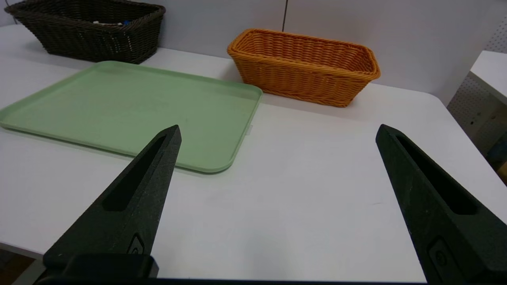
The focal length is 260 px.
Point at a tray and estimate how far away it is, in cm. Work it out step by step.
Pixel: (104, 110)
Edge pixels: (39, 91), (245, 132)
Span in the image = √((245 − 39)² + (132 − 91)²) = 210 px
Actual span ≈ 37.6 cm
Distance from the camera = focal length × actual span / span in the image = 260 × 37.6 / 210 = 46.6 cm
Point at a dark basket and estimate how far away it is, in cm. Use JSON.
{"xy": [58, 20], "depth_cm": 51.6}
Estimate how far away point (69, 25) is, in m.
0.52
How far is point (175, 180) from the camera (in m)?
0.33
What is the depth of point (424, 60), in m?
0.59
